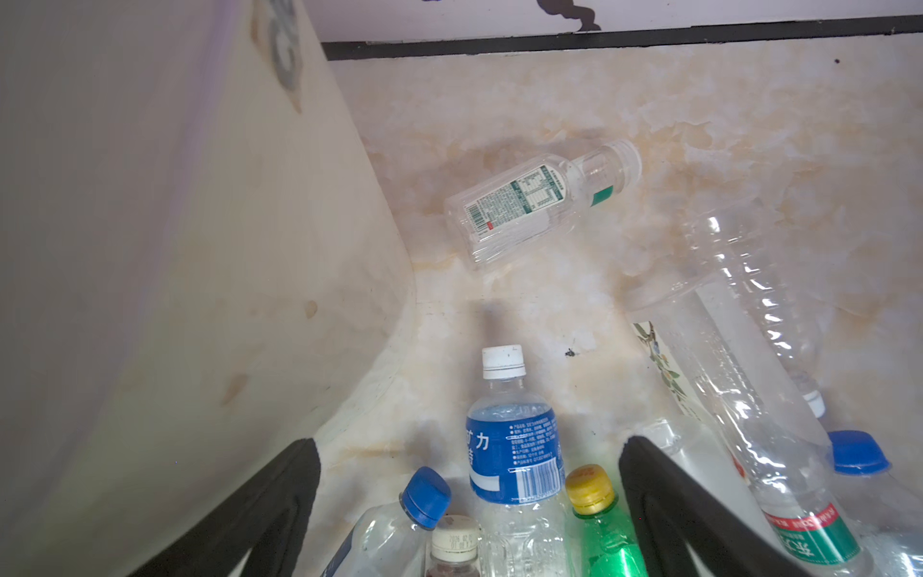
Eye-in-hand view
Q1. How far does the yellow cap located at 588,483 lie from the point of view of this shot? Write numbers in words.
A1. twenty-two centimetres

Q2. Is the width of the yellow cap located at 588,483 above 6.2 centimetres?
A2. no

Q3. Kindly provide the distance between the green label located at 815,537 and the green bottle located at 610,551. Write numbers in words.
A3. twelve centimetres

